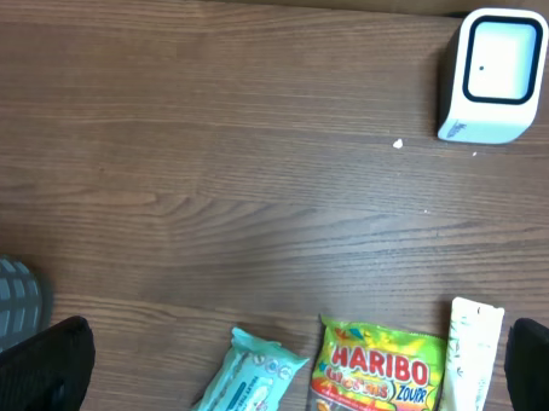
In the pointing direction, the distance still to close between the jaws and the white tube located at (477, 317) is 24 cm.
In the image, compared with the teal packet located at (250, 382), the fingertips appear higher.
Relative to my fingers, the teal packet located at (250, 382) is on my left.
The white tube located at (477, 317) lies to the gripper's right.
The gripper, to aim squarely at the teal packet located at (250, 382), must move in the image down.
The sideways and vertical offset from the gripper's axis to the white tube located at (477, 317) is 19 cm to the right and 21 cm down.
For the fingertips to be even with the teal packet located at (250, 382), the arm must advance 20 cm.
